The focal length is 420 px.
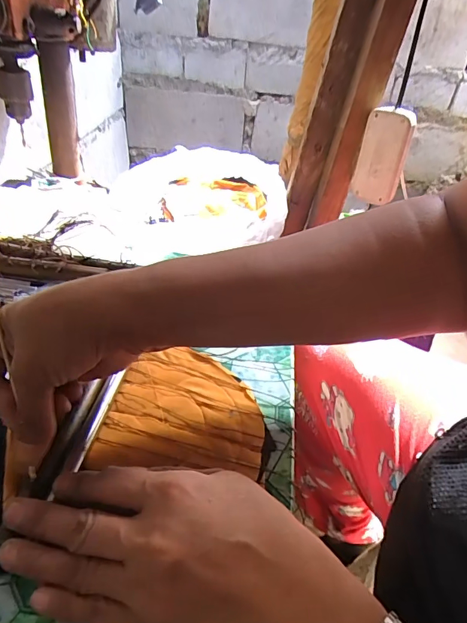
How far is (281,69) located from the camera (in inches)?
52.35

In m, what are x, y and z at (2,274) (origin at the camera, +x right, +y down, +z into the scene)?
(-0.202, -0.032, 0.364)

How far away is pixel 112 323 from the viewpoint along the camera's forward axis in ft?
0.750

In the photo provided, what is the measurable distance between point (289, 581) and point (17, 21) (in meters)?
0.596

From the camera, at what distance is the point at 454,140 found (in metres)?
1.428

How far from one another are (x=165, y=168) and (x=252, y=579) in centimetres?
64.9

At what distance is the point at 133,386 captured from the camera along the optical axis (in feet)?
1.053

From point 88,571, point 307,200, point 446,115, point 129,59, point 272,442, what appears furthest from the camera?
point 446,115

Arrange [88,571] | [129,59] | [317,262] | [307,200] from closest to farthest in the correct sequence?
1. [88,571]
2. [317,262]
3. [307,200]
4. [129,59]

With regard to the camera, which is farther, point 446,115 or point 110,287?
point 446,115

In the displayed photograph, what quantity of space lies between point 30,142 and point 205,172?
370 millimetres

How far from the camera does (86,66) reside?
3.764 ft

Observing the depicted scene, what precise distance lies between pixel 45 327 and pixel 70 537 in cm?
10.7

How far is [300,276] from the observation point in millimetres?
246

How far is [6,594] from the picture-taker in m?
0.215

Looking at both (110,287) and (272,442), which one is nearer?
(110,287)

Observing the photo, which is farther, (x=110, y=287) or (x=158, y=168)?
(x=158, y=168)

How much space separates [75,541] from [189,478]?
0.064 metres

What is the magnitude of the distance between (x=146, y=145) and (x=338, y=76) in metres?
0.971

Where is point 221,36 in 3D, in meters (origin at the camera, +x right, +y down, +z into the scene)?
(-0.036, -0.843, 1.281)

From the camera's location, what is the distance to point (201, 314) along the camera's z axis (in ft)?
0.801

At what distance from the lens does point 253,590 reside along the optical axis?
7.18 inches

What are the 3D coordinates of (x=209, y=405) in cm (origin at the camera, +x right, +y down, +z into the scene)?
(-1.8, 7.0, 31.0)
